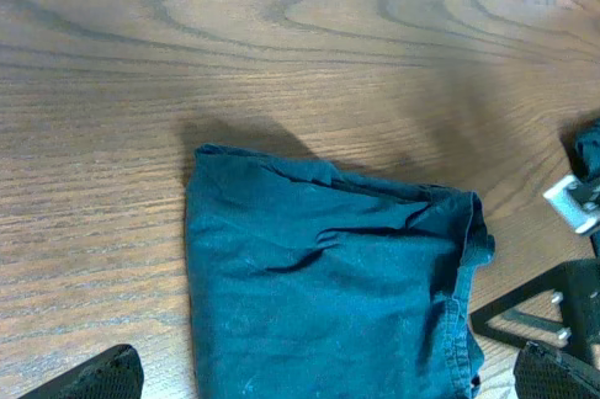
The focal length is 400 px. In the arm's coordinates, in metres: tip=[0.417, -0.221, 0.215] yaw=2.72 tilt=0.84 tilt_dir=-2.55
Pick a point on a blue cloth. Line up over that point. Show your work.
Blue cloth: at (335, 254)
Going straight down, the gripper lands at: (169, 329)
Gap right in the picture ~ 0.116 m
Gap up in the picture ~ 0.060 m
Picture right, in the arm's axes = (cos(yaw), sin(yaw)) = (cos(2.72), sin(2.72)) = (-0.912, 0.409)
Picture up, in the arm's axes = (-sin(yaw), cos(yaw)) = (-0.409, -0.912)
Move = gap right * picture right + gap up * picture up = 0.116 * (-0.912, 0.409) + 0.060 * (-0.409, -0.912) = (-0.130, -0.007) m
New position = tip + move = (0.417, -0.221) + (-0.130, -0.007) = (0.287, -0.228) m
Length of the move = sqrt((-0.130)**2 + (-0.007)**2) = 0.130 m
Already lined up (within 0.02 m)? 0.130 >= 0.02, so no
